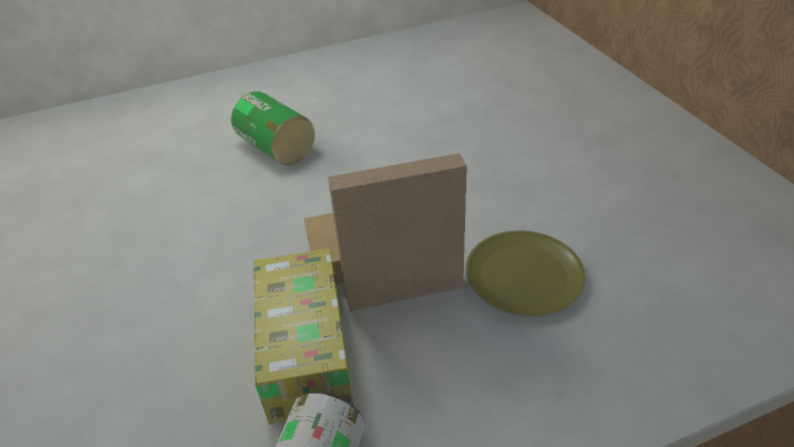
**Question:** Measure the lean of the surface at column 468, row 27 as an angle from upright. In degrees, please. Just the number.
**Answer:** 90

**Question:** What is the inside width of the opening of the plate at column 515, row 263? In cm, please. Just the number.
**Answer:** 13

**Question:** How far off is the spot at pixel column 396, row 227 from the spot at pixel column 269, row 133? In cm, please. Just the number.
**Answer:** 31

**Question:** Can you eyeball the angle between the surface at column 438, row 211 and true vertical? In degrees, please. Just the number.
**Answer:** 0

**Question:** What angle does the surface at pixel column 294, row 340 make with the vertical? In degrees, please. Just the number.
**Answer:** 90

